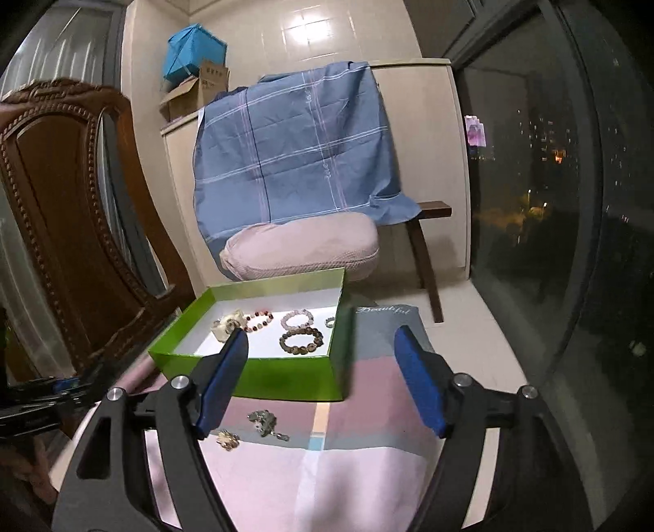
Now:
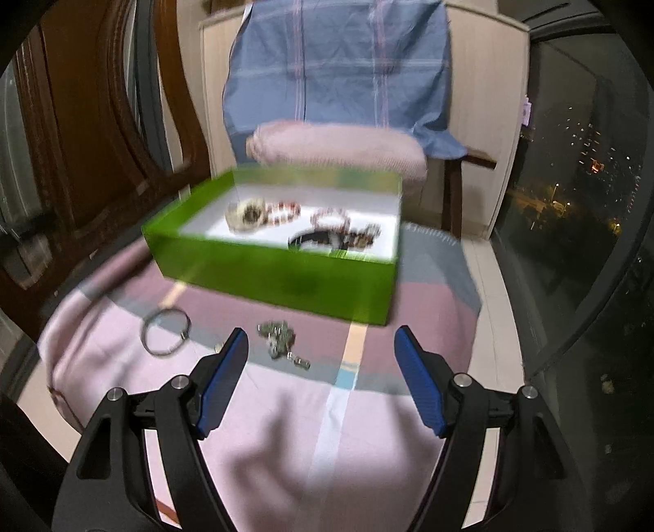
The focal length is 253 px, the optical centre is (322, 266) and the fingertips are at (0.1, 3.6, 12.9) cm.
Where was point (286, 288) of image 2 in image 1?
[266, 384]
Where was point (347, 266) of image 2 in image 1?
[308, 361]
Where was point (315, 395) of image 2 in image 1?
[294, 457]
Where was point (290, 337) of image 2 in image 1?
[271, 420]
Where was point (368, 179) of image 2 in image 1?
[321, 278]
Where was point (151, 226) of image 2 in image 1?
[154, 346]
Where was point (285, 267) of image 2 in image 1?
[264, 367]
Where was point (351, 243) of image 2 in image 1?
[315, 337]
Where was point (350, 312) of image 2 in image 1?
[315, 394]
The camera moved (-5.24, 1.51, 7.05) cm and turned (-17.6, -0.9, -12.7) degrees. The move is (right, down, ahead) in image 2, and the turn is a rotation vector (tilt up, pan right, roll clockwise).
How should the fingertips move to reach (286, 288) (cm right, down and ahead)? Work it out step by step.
In image 1: (266, 384)
Lens distortion: too large to triangulate
Depth: about 21.7 cm
Right of the camera = (x - centre x) * depth / focal length = (286 - 322) * 21.7 / 253 = -3.1 cm
Down from the camera = (y - centre y) * depth / focal length = (288 - 266) * 21.7 / 253 = 1.9 cm
Offset = (right, down, depth) - fingertips = (-3.1, 1.9, 21.7) - (0.1, 3.6, 12.9) = (-3.2, -1.7, 8.8) cm
Between the fingers? no
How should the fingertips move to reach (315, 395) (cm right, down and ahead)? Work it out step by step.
In image 1: (294, 457)
Lens distortion: too large to triangulate
Depth: about 17.0 cm
Right of the camera: about -0.6 cm
Down from the camera: about 9.5 cm
Offset = (right, down, depth) - fingertips = (-0.6, 9.5, 17.0) - (0.1, 3.6, 12.9) = (-0.7, 5.9, 4.1) cm
Between the fingers? no
